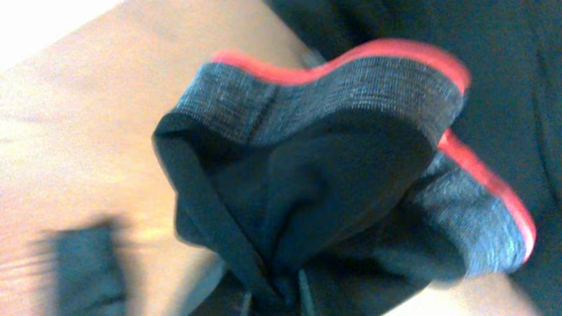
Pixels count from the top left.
Q1. Should the end effector go left or right so it's aligned with the black garment at (502, 34)? Format: JSON
A1. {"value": "right"}

Q2. Is the black garment at (502, 34) still farther away than 51 centimeters along the line the tool tip is pointing? Format: JSON
A2. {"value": false}

Q3. vertical offset, wrist-cam image, gripper line to the black garment at (502, 34)
Use cm. Format: JSON Count up as positive.
A3. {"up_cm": 6.6}

